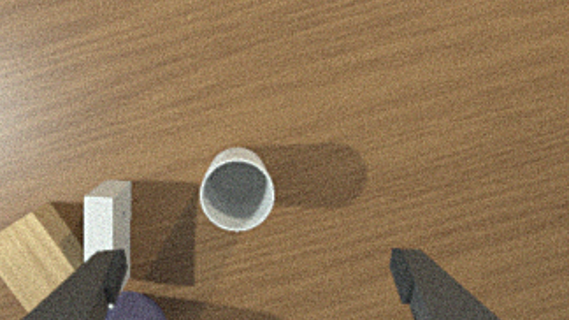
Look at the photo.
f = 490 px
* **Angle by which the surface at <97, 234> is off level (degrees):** 0°
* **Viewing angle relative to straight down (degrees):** 11°
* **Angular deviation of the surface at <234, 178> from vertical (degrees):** 90°
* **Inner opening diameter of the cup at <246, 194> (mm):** 48 mm
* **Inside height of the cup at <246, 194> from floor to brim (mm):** 67 mm
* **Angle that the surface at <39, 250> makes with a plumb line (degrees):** 90°
